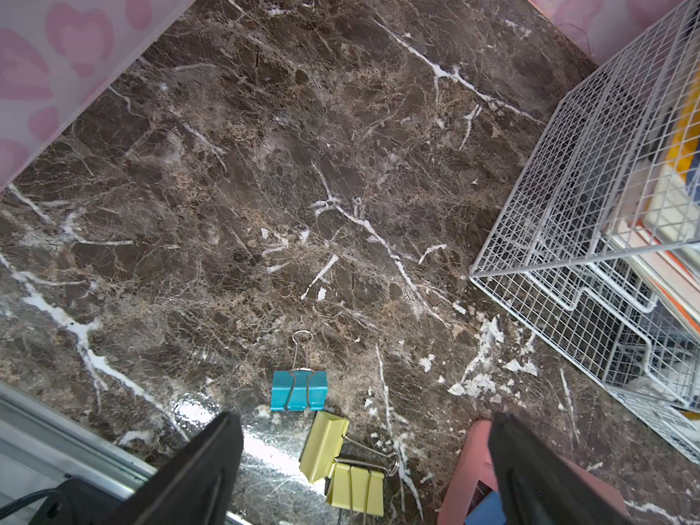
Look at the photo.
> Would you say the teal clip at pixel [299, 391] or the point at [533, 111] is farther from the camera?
the point at [533, 111]
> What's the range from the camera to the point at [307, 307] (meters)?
0.301 m
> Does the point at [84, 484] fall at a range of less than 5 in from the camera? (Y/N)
N
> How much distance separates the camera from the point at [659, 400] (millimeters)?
287 mm
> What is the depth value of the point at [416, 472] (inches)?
11.7 in
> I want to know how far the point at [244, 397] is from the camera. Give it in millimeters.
280 mm
